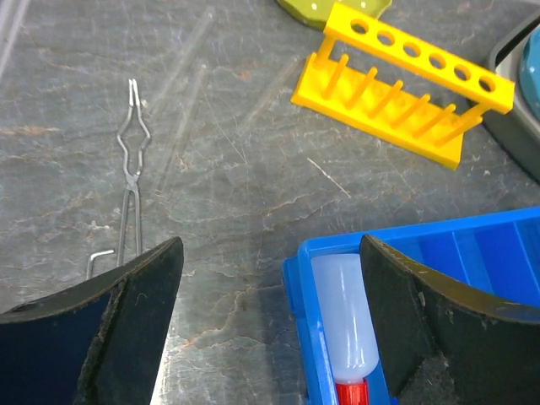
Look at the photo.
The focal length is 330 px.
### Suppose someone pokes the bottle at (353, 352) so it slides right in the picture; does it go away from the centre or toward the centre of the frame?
Away from the centre

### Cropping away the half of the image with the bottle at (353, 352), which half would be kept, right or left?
Left

